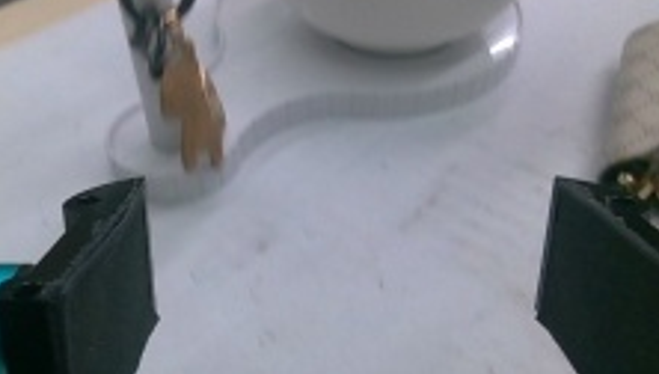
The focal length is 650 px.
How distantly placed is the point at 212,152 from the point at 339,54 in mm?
99

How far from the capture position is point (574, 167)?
29.2 centimetres

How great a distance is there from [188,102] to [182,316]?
8.0cm

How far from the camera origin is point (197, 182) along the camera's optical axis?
267 mm

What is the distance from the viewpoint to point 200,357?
216 millimetres

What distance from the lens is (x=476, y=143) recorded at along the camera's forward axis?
0.989ft

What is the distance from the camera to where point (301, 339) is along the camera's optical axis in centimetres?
22.3

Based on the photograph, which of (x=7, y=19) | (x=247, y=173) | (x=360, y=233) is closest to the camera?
(x=360, y=233)

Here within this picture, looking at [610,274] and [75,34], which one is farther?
[75,34]

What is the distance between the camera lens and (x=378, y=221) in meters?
0.265

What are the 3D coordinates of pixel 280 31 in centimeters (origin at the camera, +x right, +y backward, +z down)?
(-2.6, -34.1, -8.1)

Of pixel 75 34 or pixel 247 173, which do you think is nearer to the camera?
pixel 247 173

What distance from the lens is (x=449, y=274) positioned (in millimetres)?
246

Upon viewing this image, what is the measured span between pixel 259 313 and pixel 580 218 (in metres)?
0.151

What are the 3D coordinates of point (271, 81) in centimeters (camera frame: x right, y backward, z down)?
(-2.8, -30.9, -5.0)

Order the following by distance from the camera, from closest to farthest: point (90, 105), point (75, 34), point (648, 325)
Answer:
point (648, 325) < point (90, 105) < point (75, 34)

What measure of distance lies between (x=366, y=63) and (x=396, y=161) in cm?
5.9

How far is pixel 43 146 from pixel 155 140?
6.3 cm

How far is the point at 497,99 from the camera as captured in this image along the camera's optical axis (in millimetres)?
327

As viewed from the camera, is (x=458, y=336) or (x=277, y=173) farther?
(x=277, y=173)

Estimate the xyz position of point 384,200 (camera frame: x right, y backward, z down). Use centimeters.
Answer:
(2.2, -27.3, 0.6)

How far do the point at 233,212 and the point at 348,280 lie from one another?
58 mm

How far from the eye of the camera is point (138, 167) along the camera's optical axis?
264 mm
